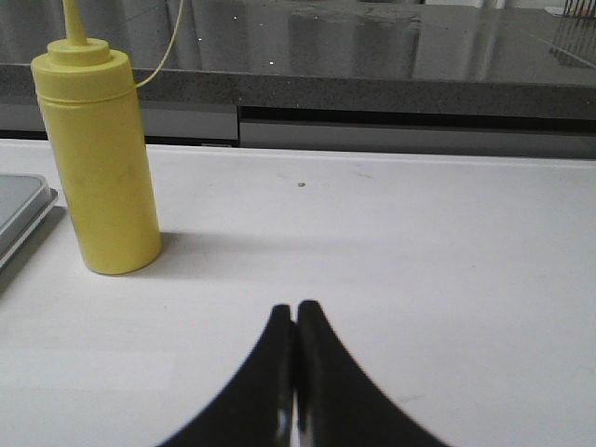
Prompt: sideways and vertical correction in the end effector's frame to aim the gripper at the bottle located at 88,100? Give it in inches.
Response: Shift 5.3 in to the left and 1.4 in up.

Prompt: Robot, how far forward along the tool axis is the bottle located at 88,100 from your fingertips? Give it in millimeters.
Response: Something like 197 mm.

